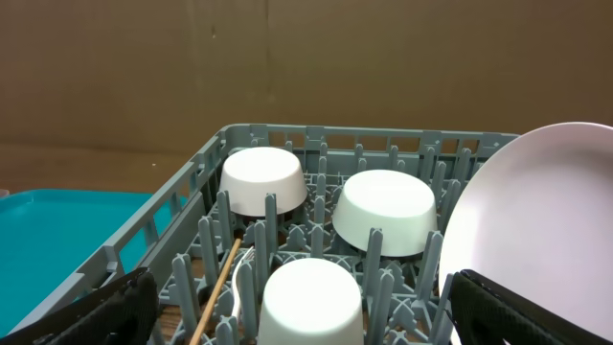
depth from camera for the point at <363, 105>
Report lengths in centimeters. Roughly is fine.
Roughly 57 centimeters
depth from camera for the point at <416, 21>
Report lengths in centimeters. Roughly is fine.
Roughly 50 centimeters
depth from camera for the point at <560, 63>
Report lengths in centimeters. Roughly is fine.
Roughly 50 centimeters
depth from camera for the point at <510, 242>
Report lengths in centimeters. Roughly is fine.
Roughly 26 centimeters
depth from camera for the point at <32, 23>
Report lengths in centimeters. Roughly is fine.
Roughly 59 centimeters
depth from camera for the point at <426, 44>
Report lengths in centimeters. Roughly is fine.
Roughly 52 centimeters
